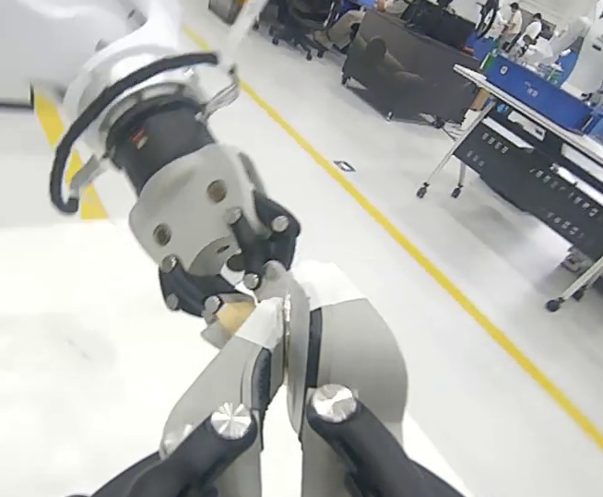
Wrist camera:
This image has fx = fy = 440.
The range from the camera to the point at (30, 465) is 35cm.
In this image, the depth of the point at (392, 268) is roughly 217cm.
The photo places the point at (287, 82) at a depth of 390cm.
The point at (496, 207) is at a depth of 335cm.
Between the point at (157, 331) and the point at (366, 126), the nearer to the camera turns out to be the point at (157, 331).
